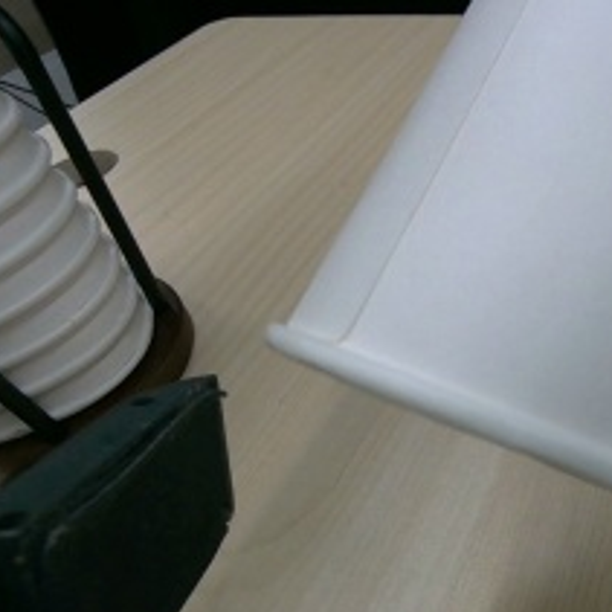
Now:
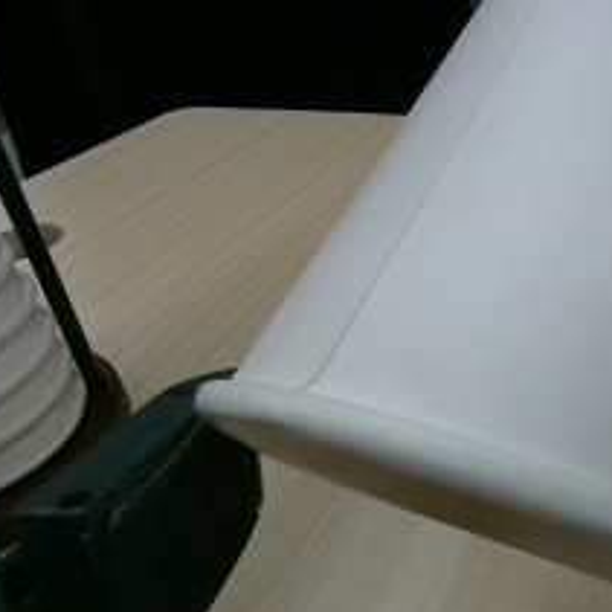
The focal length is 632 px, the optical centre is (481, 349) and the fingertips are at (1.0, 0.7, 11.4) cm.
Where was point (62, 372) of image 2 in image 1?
[130, 298]
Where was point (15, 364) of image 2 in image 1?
[89, 292]
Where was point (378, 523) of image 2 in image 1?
[423, 433]
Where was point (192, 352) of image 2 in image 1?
[247, 273]
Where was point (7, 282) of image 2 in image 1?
[73, 215]
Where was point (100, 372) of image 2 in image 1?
[163, 296]
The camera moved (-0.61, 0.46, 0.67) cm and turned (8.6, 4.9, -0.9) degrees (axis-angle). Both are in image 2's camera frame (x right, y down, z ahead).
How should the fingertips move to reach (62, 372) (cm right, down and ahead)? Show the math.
Same point in image 1: (130, 298)
Lens distortion: small, but there's too little parallax to triangulate reliably
Estimated depth ≈ 21.3 cm
Right of the camera ≈ -14.3 cm
Down from the camera ≈ 0.8 cm
Offset = (right, down, depth) - fingertips = (-14.3, 0.8, 21.3) - (1.0, 0.7, 11.4) = (-15.3, 0.1, 9.9) cm
If I closed now, would that point be between the fingertips? no
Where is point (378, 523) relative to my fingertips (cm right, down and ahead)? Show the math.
Same point in image 1: (423, 433)
Lens distortion: small
Without the rotation = (423, 433) rotated by (-8.6, -4.9, 0.9) degrees = (363, 533)
Disparity in x = 363 - 378 = -15 px
Pixels from centre = 363 - 481 = -118 px
Depth = (focal length × move right - pixels from centre × move ahead) / disparity = (632 × (-0.61) - (-118) × 0.67) / (-15) = (-385.52 - (-79.06)) / (-15) = -306.46 / (-15) = 20.4 cm
Right of the camera = (x - centre x) × depth / focal length = (378 - 481) × 20.4 / 632 = -3.3 cm
Down from the camera = (y - centre y) × depth / focal length = (523 - 349) × 20.4 / 632 = 5.6 cm
Offset = (right, down, depth) - fingertips = (-3.3, 5.6, 20.4) - (1.0, 0.7, 11.4) = (-4.3, 4.9, 9.0) cm
If I closed now, would that point be between the fingertips? no
